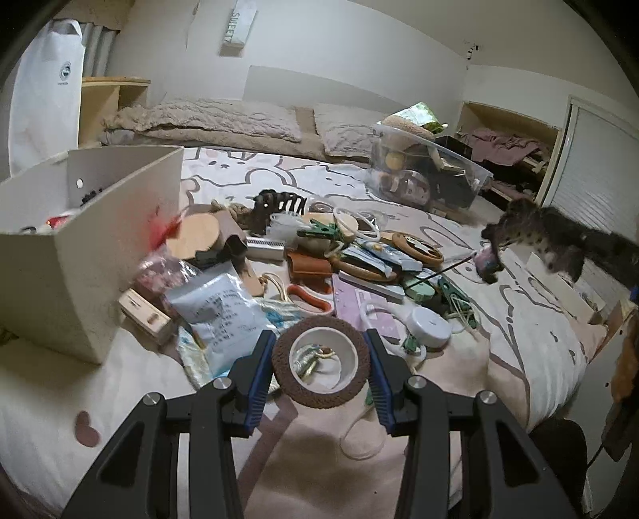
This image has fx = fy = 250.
Work out which of the white core at (320,361) and the spot at (172,418) is closer to the camera. Answer in a sentence.
Answer: In the comparison between the white core at (320,361) and the spot at (172,418), the closer to the camera is the spot at (172,418).
Work out which of the round wooden panda coaster at (417,246) and the tan leather pouch at (310,264) is closer to the camera. Answer in a sentence.
Answer: In the comparison between the round wooden panda coaster at (417,246) and the tan leather pouch at (310,264), the closer to the camera is the tan leather pouch.
Work out which of the pale blue printed foil pouch at (222,315) and the round white lidded pot at (431,325) is closer to the camera. Answer in a sentence.
Answer: In the comparison between the pale blue printed foil pouch at (222,315) and the round white lidded pot at (431,325), the closer to the camera is the pale blue printed foil pouch.
Work out which of the spot at (507,249) and the lilac flat pack at (368,306) is closer to the camera. Answer in a sentence.
Answer: In the comparison between the spot at (507,249) and the lilac flat pack at (368,306), the closer to the camera is the lilac flat pack at (368,306).
Work out which of the spot at (124,250) and the spot at (194,112) is closer to the camera. Answer in a sentence.
Answer: In the comparison between the spot at (124,250) and the spot at (194,112), the closer to the camera is the spot at (124,250).
Work out which of the spot at (135,150) and the spot at (292,191) is closer to the camera. Answer in a sentence.
Answer: In the comparison between the spot at (135,150) and the spot at (292,191), the closer to the camera is the spot at (135,150).
